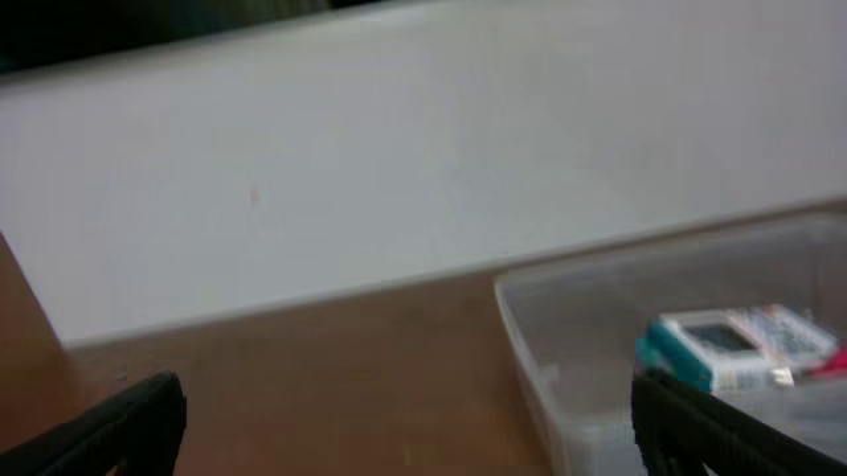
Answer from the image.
By how much, and which way, is the container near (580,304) off to the side of the gripper?
(A) left 5.7 inches (B) right 5.7 inches
B
How much more forward travel do the fingers need to be level with the container?
(A) 5.3 inches (B) 10.5 inches
B
